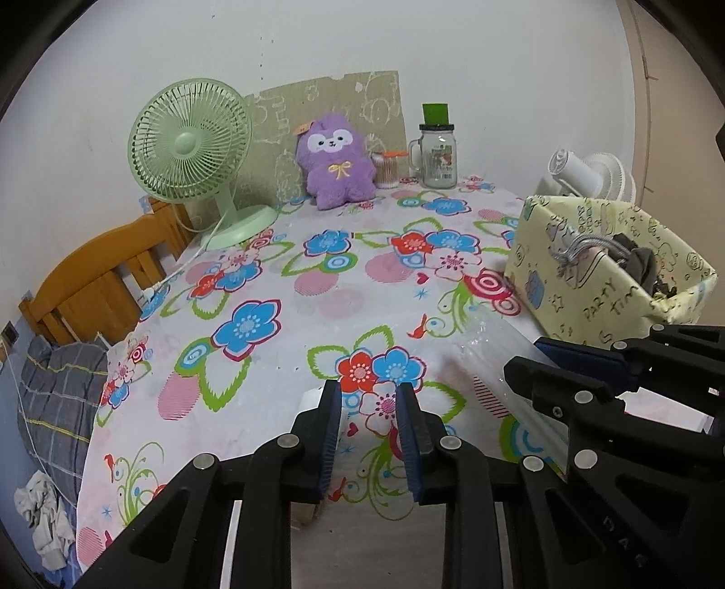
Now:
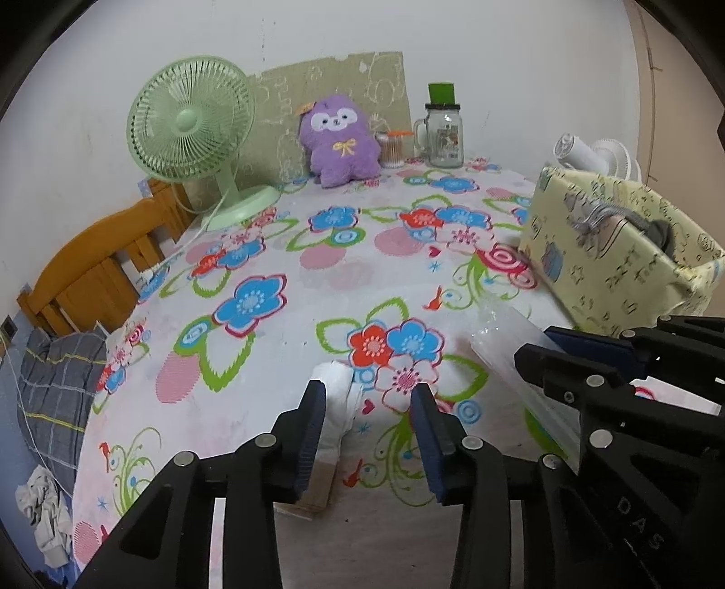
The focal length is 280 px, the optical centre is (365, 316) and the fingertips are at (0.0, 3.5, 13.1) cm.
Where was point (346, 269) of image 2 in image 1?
[338, 296]
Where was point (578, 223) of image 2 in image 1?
[558, 254]
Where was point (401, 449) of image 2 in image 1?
[381, 468]
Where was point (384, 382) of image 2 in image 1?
[368, 407]
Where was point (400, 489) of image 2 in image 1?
[379, 504]
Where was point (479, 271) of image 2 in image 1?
[464, 298]
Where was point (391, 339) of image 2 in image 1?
[376, 366]
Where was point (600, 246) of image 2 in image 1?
[578, 277]
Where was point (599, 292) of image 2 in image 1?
[578, 321]
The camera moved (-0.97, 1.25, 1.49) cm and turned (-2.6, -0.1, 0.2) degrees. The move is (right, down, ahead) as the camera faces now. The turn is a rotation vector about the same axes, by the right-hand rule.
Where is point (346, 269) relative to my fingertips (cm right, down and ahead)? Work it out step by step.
Same point in image 1: (338, 296)
Lens distortion: small
With the camera's turn undone = (338, 296) rotated by (2.6, 0.1, -0.2) degrees = (338, 283)
Disparity in y = 283 - 269 = 14 px
Pixels from centre = 283 - 316 = -33 px
Depth = (focal length * move down - pixels from centre * move ahead) / disparity = (280 * 1.25 - (-33) * 1.49) / 14 = (350 - (-49.17)) / 14 = 399.17 / 14 = 28.5 cm
Right of the camera = (x - centre x) * depth / focal length = (346 - 365) * 28.5 / 280 = -1.9 cm
Down from the camera = (y - centre y) * depth / focal length = (269 - 316) * 28.5 / 280 = -4.8 cm
Offset = (right, down, depth) - fingertips = (-1.9, -4.8, 28.5) - (0.0, 3.5, 13.1) = (-1.9, -8.3, 15.4) cm
Between the fingers? no
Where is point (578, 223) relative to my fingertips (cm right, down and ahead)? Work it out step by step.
Same point in image 1: (558, 254)
Lens distortion: too large to triangulate
Depth by eye: about 15.1 cm
Right of the camera: about 15.5 cm
Down from the camera: about -6.8 cm
Offset = (right, down, depth) - fingertips = (15.5, -6.8, 15.1) - (0.0, 3.5, 13.1) = (15.5, -10.3, 2.0) cm
Between the fingers? no
